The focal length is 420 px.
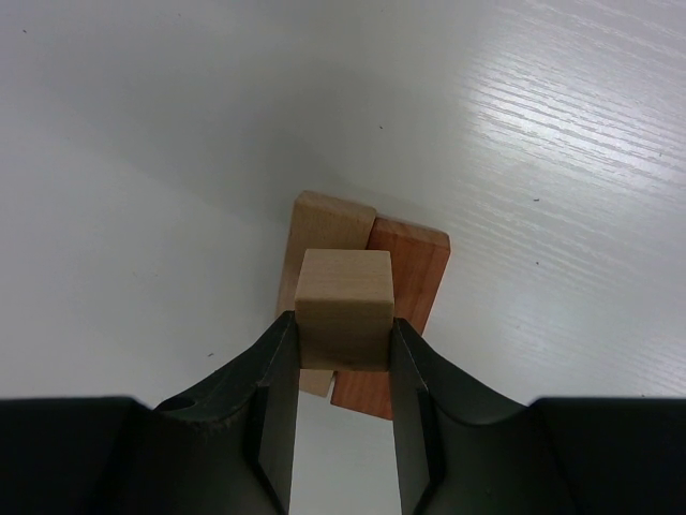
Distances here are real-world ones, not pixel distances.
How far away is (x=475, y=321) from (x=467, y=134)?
7.7 cm

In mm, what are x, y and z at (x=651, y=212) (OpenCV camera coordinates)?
(106, -18, 148)

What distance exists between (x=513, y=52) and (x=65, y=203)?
190 millimetres

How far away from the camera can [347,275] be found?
135 millimetres

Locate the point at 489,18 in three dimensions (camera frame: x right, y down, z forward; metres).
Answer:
(0.043, -0.076, 0.131)

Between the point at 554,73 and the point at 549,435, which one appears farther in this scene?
the point at 554,73

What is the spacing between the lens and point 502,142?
14.6cm

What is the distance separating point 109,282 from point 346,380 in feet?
0.400

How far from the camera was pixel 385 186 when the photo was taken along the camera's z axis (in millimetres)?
159

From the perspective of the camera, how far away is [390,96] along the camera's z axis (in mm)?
145

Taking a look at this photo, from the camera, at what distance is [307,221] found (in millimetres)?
156

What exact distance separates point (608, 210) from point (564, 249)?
2.0 cm

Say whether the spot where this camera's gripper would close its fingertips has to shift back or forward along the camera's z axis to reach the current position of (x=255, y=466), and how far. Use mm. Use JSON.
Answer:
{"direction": "back", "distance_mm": 75}

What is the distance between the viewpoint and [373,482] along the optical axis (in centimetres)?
23.1

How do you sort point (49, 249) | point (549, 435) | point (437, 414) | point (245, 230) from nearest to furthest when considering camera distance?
point (549, 435), point (437, 414), point (245, 230), point (49, 249)

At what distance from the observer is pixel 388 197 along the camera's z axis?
161mm

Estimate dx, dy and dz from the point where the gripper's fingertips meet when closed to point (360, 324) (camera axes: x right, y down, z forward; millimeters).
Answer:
(6, -3, -19)

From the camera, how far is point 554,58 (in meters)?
0.132

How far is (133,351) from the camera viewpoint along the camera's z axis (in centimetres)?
21.7

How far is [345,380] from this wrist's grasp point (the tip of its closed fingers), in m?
0.046

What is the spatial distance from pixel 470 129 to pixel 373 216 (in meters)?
0.045

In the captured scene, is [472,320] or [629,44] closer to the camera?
[629,44]

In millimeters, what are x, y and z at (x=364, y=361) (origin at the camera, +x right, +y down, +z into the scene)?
(5, 32, 137)

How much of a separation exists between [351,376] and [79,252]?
13.8 cm

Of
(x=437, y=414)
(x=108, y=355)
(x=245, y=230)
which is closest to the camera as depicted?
(x=437, y=414)

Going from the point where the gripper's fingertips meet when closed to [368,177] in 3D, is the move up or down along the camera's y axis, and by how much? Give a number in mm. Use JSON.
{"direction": "up", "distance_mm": 53}

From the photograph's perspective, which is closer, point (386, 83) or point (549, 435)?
point (549, 435)
